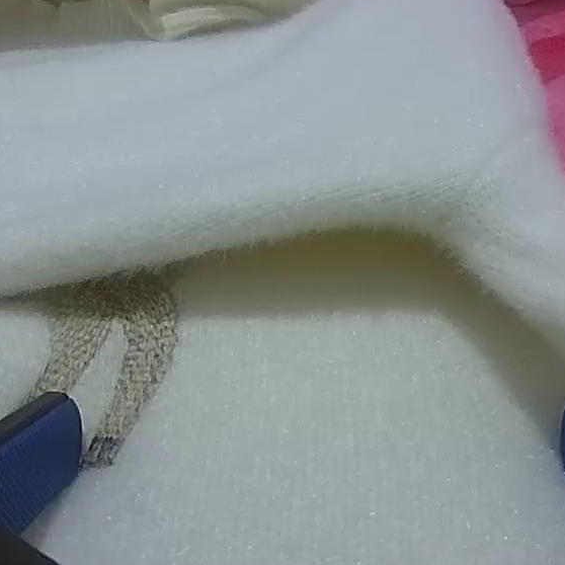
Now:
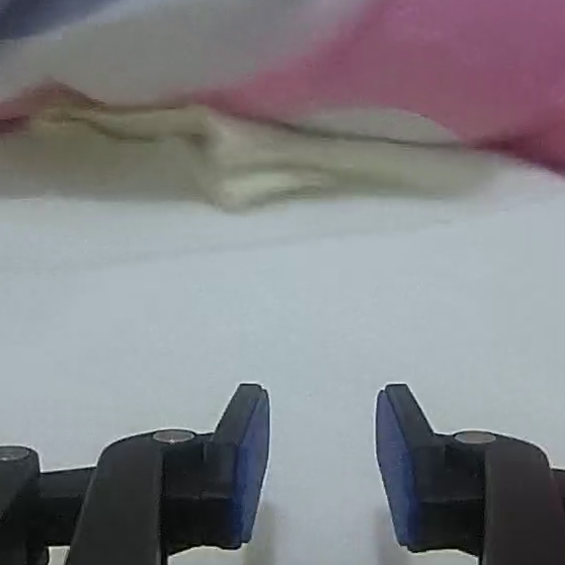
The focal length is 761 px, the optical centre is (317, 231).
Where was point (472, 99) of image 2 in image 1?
out of view
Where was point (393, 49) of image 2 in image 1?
out of view
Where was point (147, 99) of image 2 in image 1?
out of view
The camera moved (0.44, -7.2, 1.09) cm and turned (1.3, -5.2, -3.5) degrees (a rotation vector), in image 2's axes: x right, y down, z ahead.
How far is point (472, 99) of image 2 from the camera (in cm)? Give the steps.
In image 1: out of view, so can't triangulate
Depth ≈ 31.5 cm
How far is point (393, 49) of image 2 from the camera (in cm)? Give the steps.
In image 1: out of view, so can't triangulate
Depth ≈ 30.3 cm
